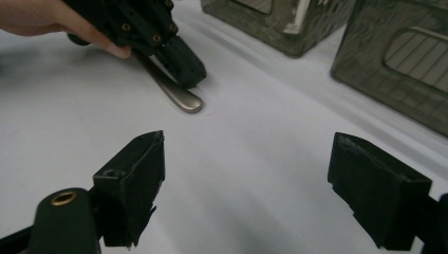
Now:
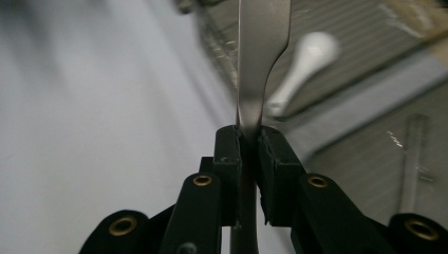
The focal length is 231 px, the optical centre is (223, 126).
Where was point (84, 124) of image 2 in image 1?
[101, 87]
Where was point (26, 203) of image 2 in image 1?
[39, 172]
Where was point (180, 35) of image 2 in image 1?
[183, 10]
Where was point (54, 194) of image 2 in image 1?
[74, 154]
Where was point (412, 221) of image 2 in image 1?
on the gripper
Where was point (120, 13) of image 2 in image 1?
hidden
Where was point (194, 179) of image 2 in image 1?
on the gripper
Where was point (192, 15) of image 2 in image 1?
out of view
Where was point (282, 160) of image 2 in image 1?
on the gripper
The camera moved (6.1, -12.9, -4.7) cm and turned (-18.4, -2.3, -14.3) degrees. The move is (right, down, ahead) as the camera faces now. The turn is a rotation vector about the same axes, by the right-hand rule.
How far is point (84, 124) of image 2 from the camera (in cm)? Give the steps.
Same point in image 1: (101, 87)
Lens distortion: small
Without the rotation = (101, 87) rotated by (18.4, 2.3, 14.3) degrees = (122, -27)
Parallax in y = -27 - 124 = -151 px
Pixels from centre = -27 - 126 = -153 px
Depth = (focal length * move down - pixels from centre * move ahead) / parallax = (231 * (-12.9) - (-153) * (-4.7)) / (-151) = (-2979.9 - 719.1) / (-151) = -3699 / (-151) = 24.5 cm
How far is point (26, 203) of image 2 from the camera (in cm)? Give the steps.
Same point in image 1: (39, 172)
Lens distortion: small
Without the rotation = (39, 172) rotated by (18.4, 2.3, 14.3) degrees = (54, 52)
Parallax in y = 52 - 203 = -151 px
Pixels from centre = 52 - 126 = -74 px
Depth = (focal length * move down - pixels from centre * move ahead) / parallax = (231 * (-12.9) - (-74) * (-4.7)) / (-151) = (-2979.9 - 347.8) / (-151) = -3327.7 / (-151) = 22.0 cm
